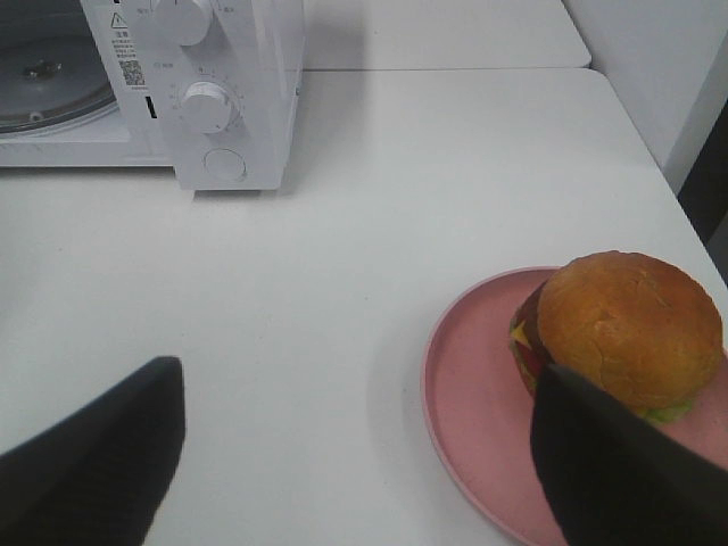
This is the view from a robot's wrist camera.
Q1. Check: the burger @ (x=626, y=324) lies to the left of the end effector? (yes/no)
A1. no

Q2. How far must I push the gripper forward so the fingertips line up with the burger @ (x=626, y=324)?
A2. 0.159 meters

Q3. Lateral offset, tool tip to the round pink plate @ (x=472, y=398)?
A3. 0.076 meters to the right

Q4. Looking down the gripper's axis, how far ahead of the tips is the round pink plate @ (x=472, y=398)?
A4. 0.216 meters

